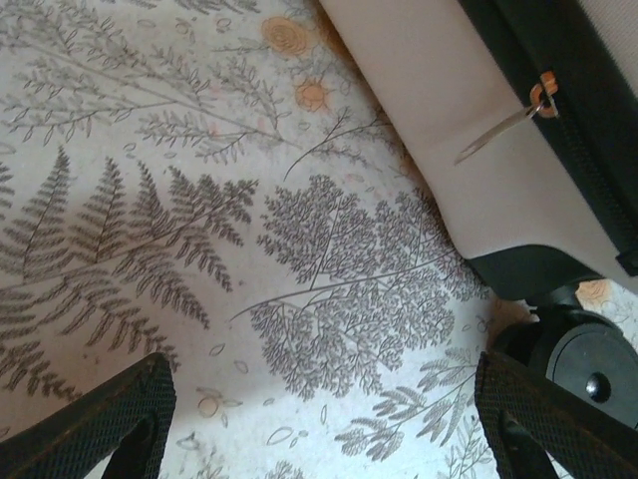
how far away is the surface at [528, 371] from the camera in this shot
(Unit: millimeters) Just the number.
78
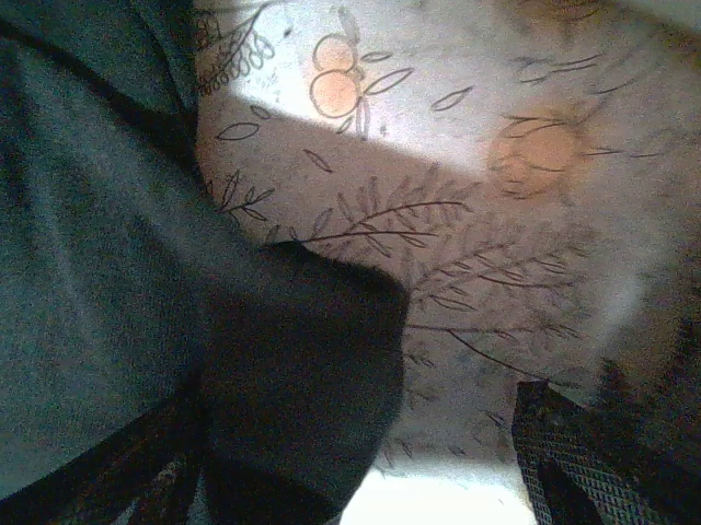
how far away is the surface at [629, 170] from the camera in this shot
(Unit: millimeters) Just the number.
90
